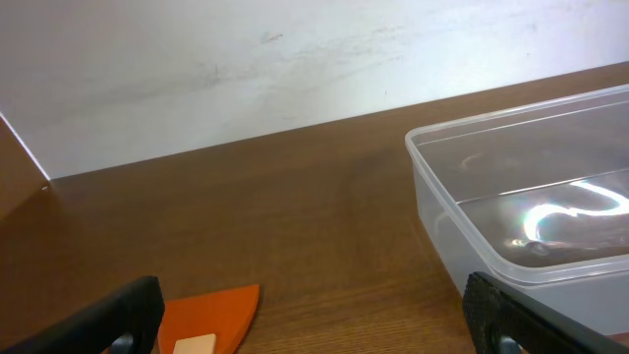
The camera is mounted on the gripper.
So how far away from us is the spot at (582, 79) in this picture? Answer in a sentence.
The camera sees the spot at (582, 79) at a depth of 56.2 centimetres.
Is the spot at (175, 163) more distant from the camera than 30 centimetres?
Yes.
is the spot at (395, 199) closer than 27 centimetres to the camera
No.
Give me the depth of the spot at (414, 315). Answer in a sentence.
Along the camera's viewing axis, the spot at (414, 315) is 25.8 centimetres out.
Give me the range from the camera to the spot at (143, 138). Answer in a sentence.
The z-distance from the camera to the spot at (143, 138) is 60.5 centimetres.
